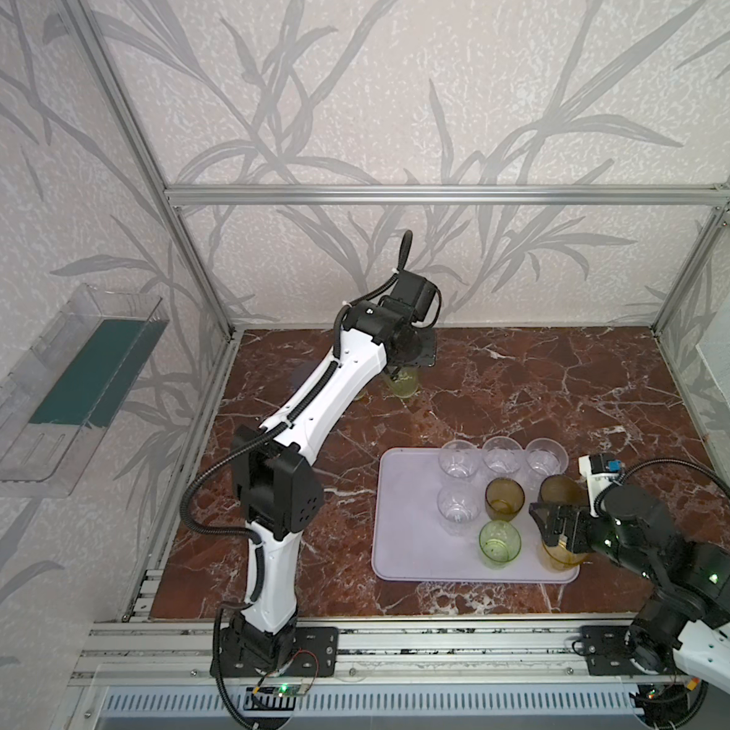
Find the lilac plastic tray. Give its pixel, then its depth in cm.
(427, 522), 89.3 cm
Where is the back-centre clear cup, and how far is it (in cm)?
(502, 455), 93.6 cm
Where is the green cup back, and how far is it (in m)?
(498, 539), 0.865 m
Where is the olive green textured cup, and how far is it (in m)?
(503, 499), 0.906 m
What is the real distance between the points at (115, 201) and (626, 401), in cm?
115.5
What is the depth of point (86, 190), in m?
0.777
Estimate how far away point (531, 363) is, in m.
1.167
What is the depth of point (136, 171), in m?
0.900
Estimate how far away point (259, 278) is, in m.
1.160
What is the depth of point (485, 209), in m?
1.021
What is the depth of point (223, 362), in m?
1.207
